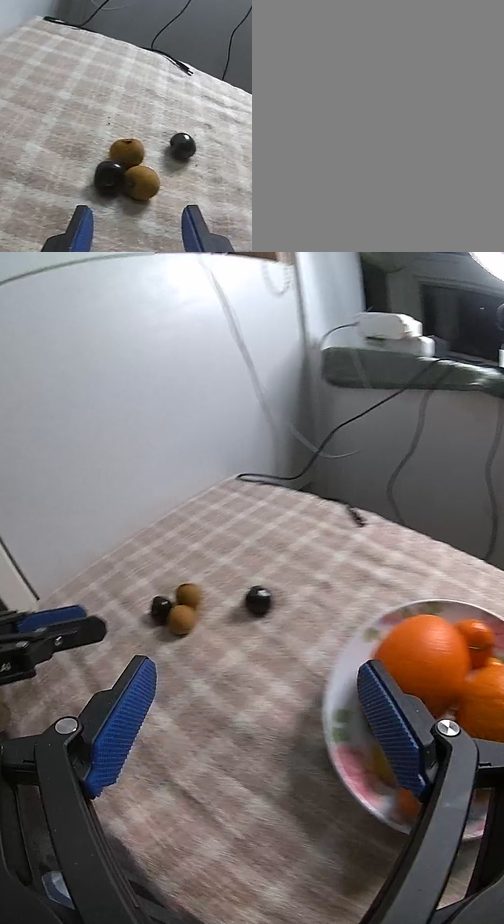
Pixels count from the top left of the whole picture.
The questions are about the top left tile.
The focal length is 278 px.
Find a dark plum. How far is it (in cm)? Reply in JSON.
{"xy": [108, 178], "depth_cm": 18.9}
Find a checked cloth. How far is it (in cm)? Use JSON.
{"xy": [18, 121], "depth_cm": 21.3}
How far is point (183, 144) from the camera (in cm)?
24.7
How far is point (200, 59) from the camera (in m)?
0.654
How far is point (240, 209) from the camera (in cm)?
23.1
